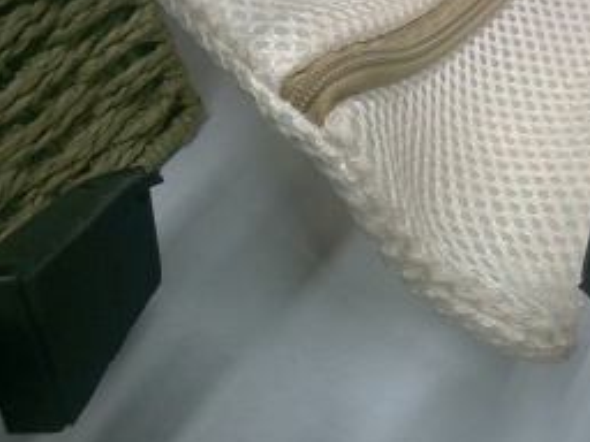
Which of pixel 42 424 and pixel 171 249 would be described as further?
pixel 171 249

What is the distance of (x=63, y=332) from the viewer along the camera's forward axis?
6.7 centimetres

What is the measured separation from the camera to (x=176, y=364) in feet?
0.40

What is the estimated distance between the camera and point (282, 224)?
0.448 feet

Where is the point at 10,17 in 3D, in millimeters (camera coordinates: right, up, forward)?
(-52, 37, 96)

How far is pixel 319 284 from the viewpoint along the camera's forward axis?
0.13 meters

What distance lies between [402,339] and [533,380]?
1.24 inches

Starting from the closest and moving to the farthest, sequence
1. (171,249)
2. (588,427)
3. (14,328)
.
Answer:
1. (14,328)
2. (588,427)
3. (171,249)

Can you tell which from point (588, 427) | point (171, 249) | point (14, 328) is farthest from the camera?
point (171, 249)

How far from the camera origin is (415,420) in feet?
0.36

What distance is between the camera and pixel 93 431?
0.386 ft

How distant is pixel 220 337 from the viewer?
12.4 centimetres

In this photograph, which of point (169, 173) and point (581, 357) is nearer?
point (581, 357)

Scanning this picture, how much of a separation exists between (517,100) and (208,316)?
0.335ft

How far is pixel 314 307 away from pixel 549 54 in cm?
10.3

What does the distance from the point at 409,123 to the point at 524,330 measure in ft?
0.19

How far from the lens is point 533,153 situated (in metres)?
0.12

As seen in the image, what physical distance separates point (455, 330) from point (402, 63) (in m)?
0.07

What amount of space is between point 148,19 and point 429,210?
3.03 inches

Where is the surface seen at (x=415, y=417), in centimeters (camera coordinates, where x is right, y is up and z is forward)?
(2.7, -4.4, 11.1)

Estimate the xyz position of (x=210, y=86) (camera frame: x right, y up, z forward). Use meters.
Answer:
(-0.026, 0.043, 0.161)

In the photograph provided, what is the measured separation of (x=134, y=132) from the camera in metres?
0.13

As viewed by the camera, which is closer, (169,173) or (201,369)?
(201,369)
